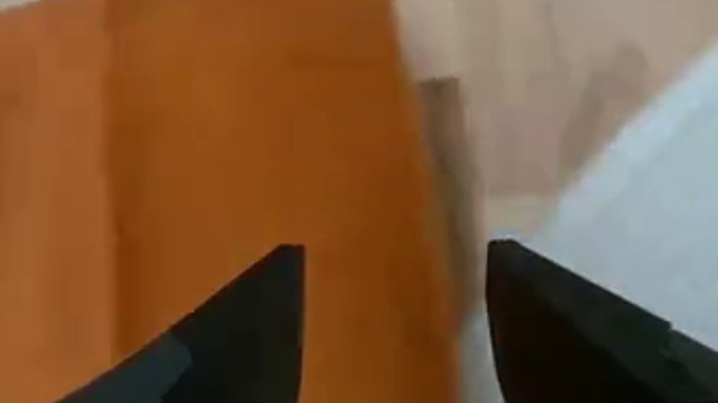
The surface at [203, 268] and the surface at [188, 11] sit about 6.3 cm from each other.
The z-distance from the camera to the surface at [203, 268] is 15.8 cm.
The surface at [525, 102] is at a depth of 15.9 cm.
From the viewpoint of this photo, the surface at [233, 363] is 6.8 cm away.
